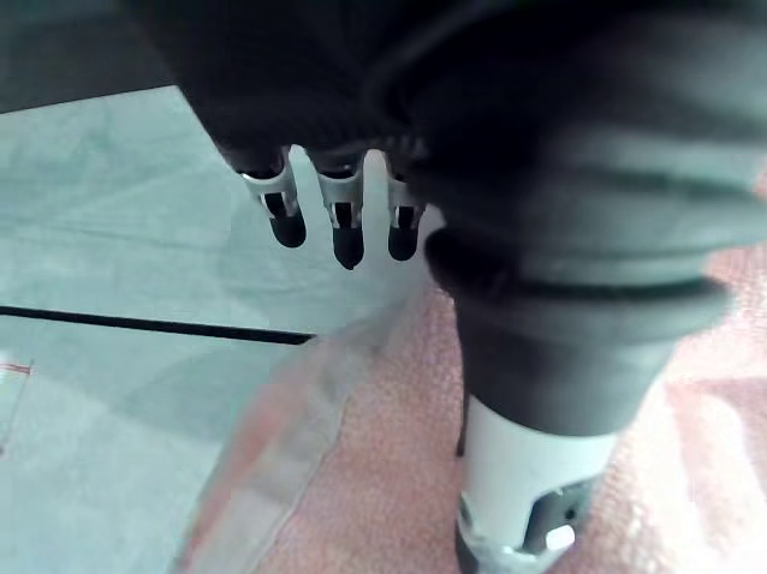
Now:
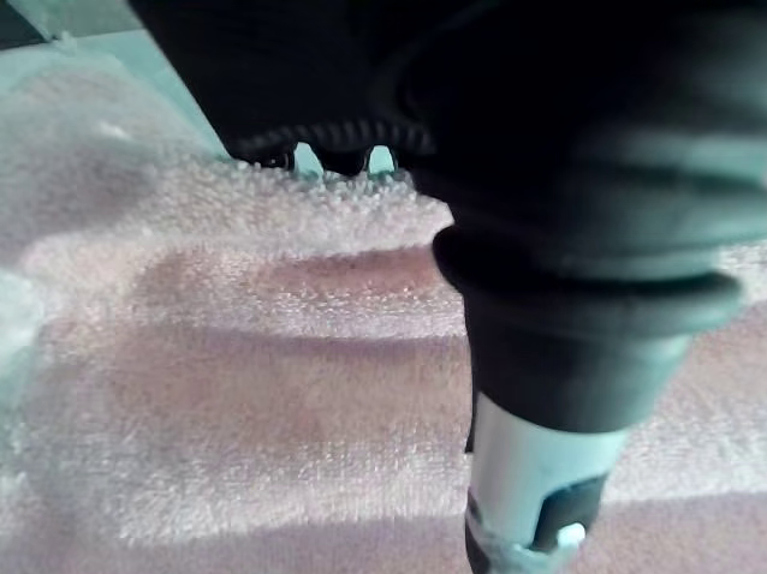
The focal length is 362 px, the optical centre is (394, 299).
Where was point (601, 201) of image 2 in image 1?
on the gripper
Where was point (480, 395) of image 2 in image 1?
on the gripper
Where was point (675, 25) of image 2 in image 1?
on the gripper
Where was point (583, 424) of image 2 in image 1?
on the gripper
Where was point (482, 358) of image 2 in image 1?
on the gripper
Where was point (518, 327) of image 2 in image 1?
on the gripper
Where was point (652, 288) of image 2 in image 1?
on the gripper
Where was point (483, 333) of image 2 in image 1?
on the gripper
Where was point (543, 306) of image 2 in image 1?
on the gripper
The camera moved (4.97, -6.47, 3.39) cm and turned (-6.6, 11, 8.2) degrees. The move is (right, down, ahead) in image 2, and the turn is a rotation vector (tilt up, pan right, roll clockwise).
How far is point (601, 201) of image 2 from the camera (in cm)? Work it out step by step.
In image 1: it moves with the camera, so can't triangulate
Depth by eye ≈ 5.2 cm
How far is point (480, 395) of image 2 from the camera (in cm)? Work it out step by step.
In image 1: it moves with the camera, so can't triangulate
Depth by eye ≈ 7.7 cm
